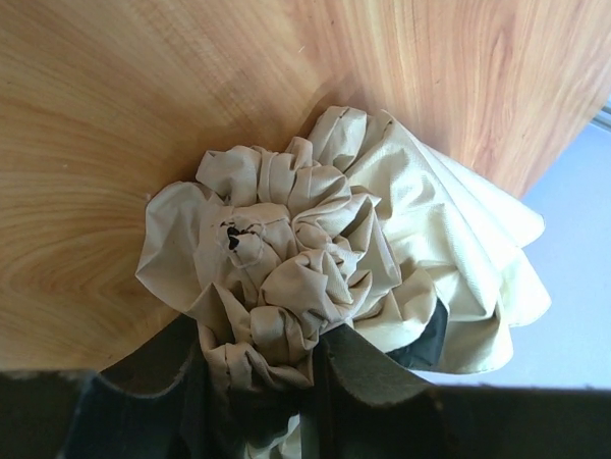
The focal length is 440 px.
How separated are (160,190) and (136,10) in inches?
1.78

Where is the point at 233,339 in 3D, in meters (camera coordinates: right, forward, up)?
(-0.018, 0.105, -0.027)

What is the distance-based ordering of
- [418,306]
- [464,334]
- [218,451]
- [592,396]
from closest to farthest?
[592,396], [218,451], [418,306], [464,334]

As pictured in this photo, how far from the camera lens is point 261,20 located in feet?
0.338

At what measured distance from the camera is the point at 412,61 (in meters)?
0.172

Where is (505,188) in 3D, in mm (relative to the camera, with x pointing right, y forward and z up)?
(232, 536, 48)

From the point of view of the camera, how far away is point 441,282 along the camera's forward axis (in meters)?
0.193

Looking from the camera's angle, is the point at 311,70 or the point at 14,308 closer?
the point at 14,308

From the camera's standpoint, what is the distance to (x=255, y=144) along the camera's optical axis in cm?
13.0

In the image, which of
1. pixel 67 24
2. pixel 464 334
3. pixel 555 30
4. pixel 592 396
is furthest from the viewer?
pixel 555 30

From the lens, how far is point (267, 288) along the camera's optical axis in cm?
10.2

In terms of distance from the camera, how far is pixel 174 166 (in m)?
0.111

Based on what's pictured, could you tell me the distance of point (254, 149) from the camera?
124 mm

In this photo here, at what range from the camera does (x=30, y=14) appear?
0.066m

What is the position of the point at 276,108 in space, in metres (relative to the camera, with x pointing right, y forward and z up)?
(-0.009, 0.128, 0.035)

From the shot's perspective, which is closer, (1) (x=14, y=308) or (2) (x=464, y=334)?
(1) (x=14, y=308)

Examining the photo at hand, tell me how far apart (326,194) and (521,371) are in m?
0.697

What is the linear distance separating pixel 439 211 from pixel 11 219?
0.140 m

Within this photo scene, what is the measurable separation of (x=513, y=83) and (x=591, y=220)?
0.566 m

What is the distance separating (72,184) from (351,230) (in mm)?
76

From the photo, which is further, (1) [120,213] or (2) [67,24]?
(1) [120,213]

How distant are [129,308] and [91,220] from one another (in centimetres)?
4.2

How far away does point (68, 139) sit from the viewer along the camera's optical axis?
8.4 centimetres
